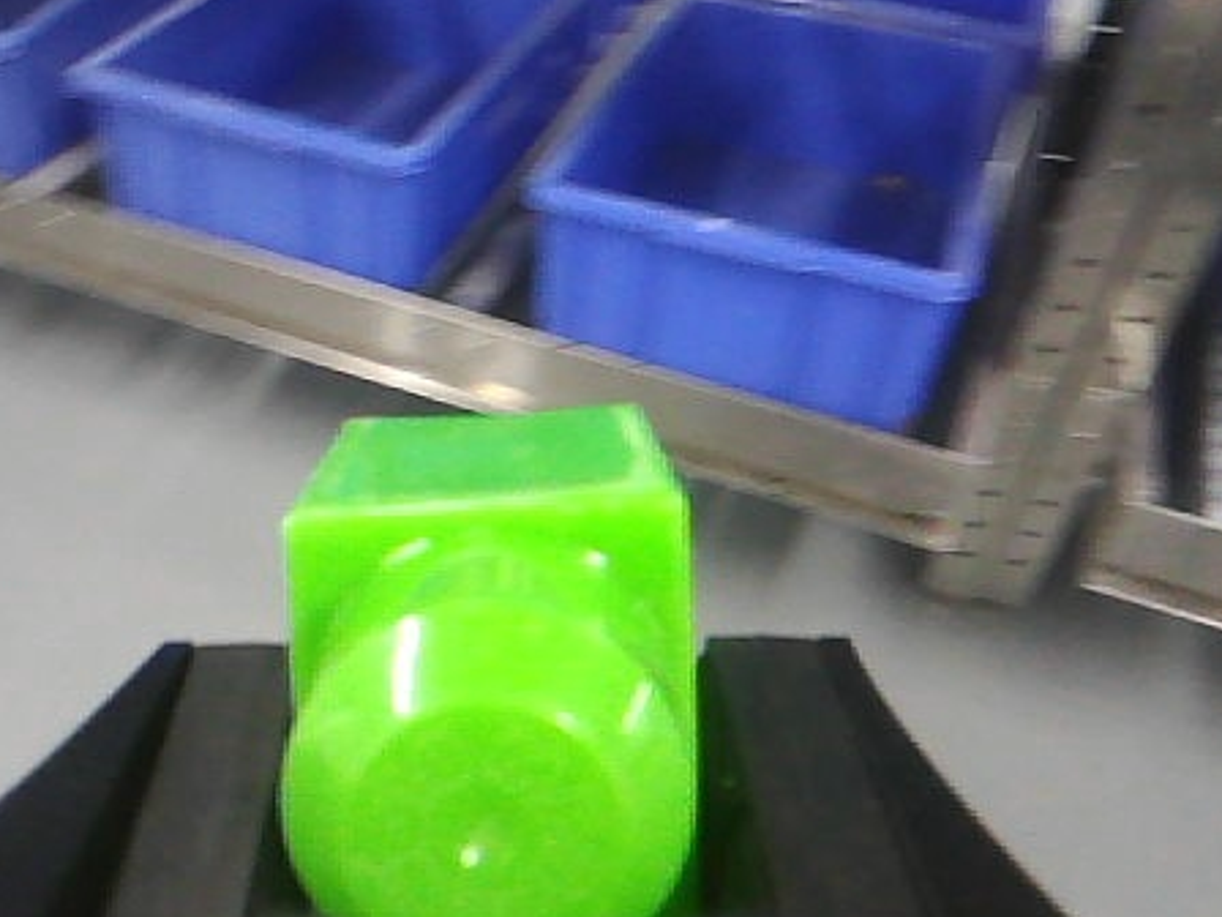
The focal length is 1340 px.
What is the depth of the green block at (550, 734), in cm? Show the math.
Real span ≈ 2.9 cm
Edge pixels: (287, 734), (696, 734)
Apparent span = 696 - 287 = 409 px
Distance from the camera = focal length * real span / apparent span = 1340 * 2.9 / 409 = 9.5 cm
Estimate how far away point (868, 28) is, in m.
1.351
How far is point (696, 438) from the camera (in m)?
1.172
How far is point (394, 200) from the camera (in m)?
1.151
